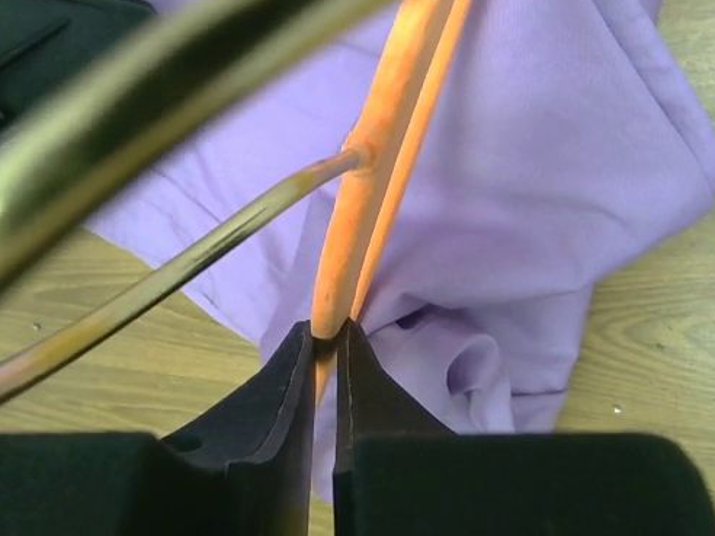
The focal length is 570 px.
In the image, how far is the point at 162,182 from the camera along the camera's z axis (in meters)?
0.287

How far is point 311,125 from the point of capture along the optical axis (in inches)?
9.65

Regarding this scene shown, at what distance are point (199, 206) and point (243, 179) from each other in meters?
0.031

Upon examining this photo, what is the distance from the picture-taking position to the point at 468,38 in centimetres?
17.3

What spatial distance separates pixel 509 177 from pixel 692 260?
0.083m

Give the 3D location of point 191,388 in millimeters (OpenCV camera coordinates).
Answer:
(-95, 69, 325)

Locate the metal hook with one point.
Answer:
(175, 70)

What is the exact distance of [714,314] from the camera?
210 millimetres

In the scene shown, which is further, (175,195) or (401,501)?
(175,195)

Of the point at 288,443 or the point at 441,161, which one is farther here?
the point at 441,161

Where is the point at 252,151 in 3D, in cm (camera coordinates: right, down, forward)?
(-4.8, -5.3, 26.1)

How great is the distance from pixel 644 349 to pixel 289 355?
164mm

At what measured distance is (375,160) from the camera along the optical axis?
4.72 inches

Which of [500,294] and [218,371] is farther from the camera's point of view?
[218,371]

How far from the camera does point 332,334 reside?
13.4 centimetres

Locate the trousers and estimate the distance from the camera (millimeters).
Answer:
(564,128), 174 millimeters

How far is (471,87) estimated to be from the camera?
0.178 m

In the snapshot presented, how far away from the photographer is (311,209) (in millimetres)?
234
